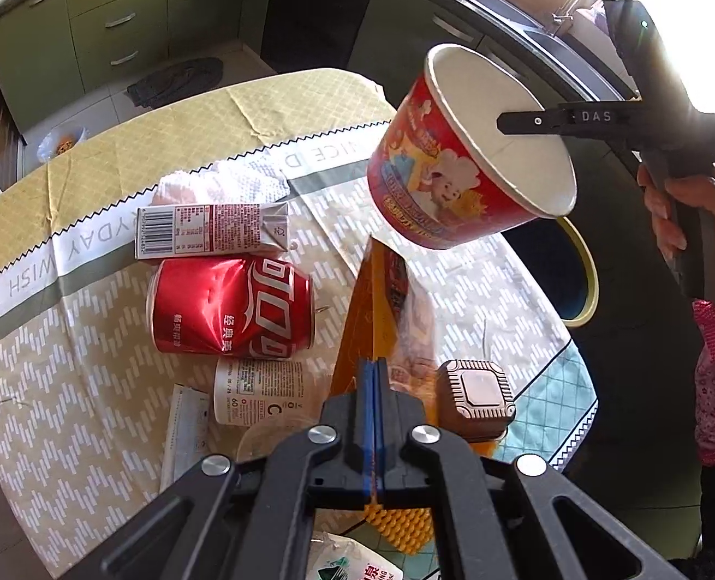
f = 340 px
[request] Say the depth of pixel (391, 177). Report lengths in cm. Round it.
[reply] 20 centimetres.
[request] Estimate the distance between the camera and pixel (457, 273). Report lengths in cm. Round it.
[reply] 33 centimetres.
[request] Looking at this photo, would you say pixel (590, 190) is nearer to the camera than pixel (551, 150)? Reply YES or NO.
[reply] NO.
[request] Estimate the depth separation of pixel (517, 41) relative to pixel (244, 218). Report lengths in cm. Round it.
[reply] 33 centimetres.
[request] Camera distance of pixel (584, 473)? Report lengths in cm. Round it.
[reply] 104 centimetres.
